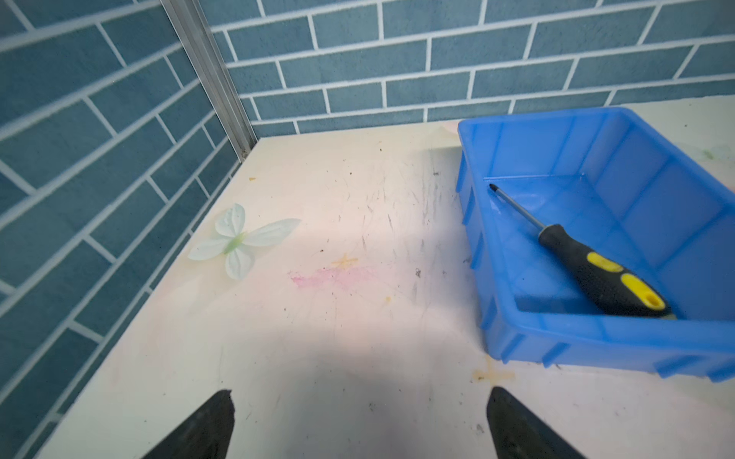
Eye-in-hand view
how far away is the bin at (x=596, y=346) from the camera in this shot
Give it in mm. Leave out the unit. 116
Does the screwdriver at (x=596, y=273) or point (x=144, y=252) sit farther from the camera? point (x=144, y=252)
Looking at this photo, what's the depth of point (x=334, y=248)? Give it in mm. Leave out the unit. 249
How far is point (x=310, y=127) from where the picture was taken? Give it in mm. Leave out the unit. 458
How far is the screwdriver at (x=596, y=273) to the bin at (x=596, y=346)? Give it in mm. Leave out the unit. 76
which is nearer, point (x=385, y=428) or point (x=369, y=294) point (x=385, y=428)
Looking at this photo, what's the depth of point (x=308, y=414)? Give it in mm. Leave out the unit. 162
